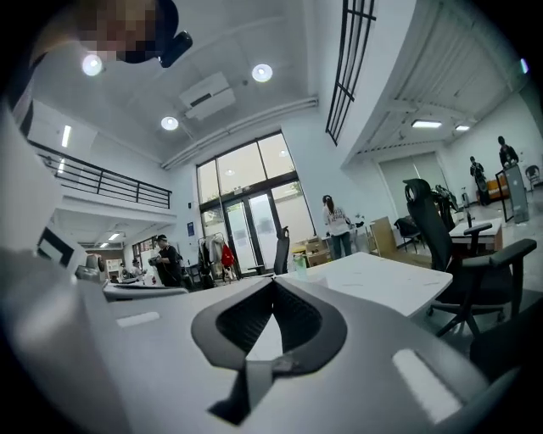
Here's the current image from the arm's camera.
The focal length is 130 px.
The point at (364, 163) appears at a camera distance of 2990 millimeters.
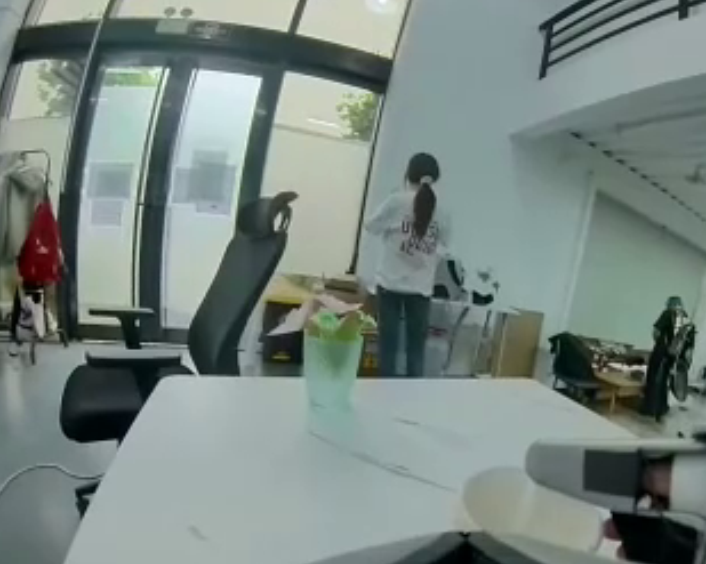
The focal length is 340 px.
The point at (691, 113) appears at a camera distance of 1729 millimeters.
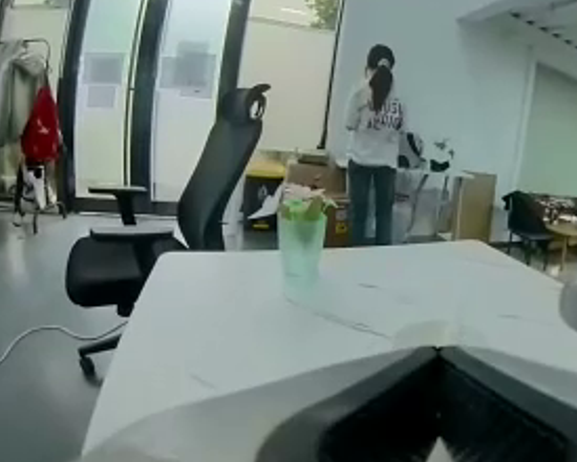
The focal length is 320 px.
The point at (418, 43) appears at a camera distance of 2559 millimeters.
